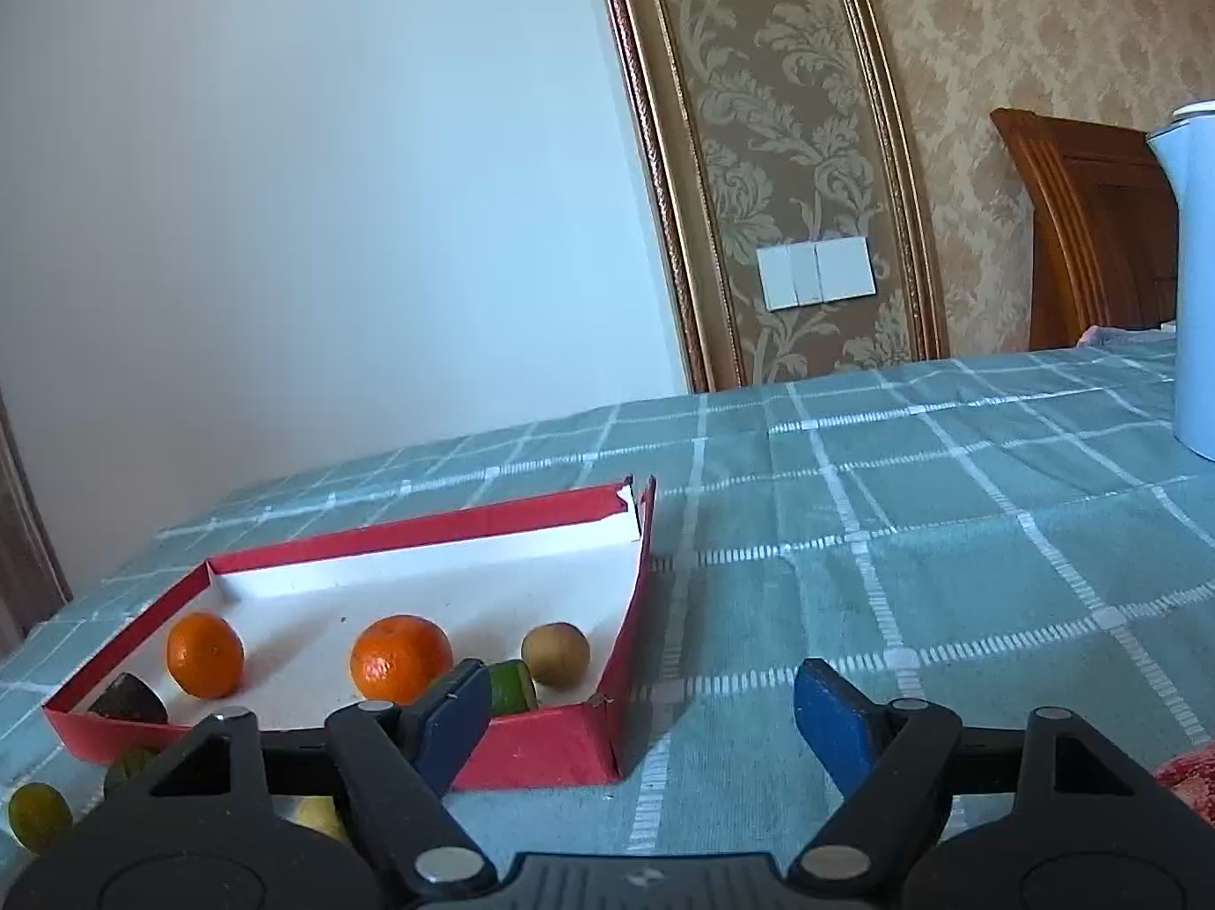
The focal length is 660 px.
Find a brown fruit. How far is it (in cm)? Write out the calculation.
Location: (554, 652)
Edge pixels: (543, 625), (574, 687)
Apparent size = sqrt((574 - 543)^2 + (687 - 625)^2) = 69 px
Physical size: about 2.6 cm
Distance from the camera = focal length * physical size / apparent size = 660 * 2.6 / 69 = 24.9 cm
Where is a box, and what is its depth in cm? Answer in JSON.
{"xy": [404, 535], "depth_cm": 37.7}
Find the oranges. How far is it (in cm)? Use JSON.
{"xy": [205, 652], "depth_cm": 26.7}
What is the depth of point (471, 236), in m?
0.866
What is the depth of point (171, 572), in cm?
50.6
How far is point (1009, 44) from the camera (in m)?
0.828
